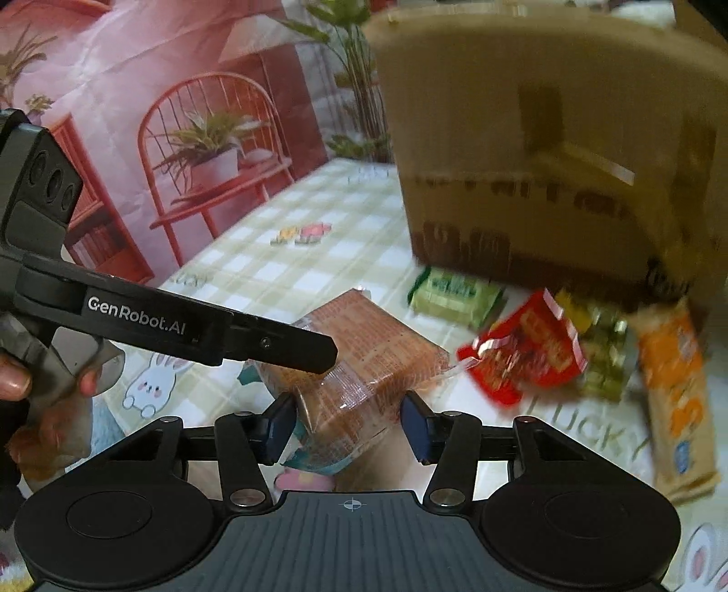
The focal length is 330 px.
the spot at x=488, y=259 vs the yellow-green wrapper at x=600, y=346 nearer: yellow-green wrapper at x=600, y=346
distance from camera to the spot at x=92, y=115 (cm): 58.6
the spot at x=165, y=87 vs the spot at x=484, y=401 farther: spot at x=165, y=87
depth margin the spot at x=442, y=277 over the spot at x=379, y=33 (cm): 9.8
